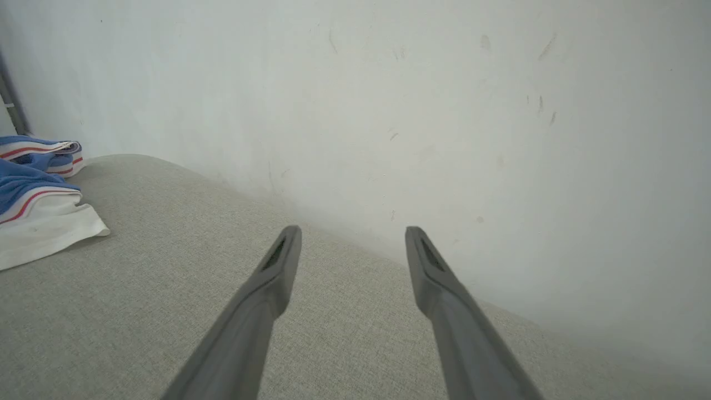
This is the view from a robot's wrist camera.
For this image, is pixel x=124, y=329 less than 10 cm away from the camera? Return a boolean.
false
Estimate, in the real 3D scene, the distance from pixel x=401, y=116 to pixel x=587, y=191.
244 mm
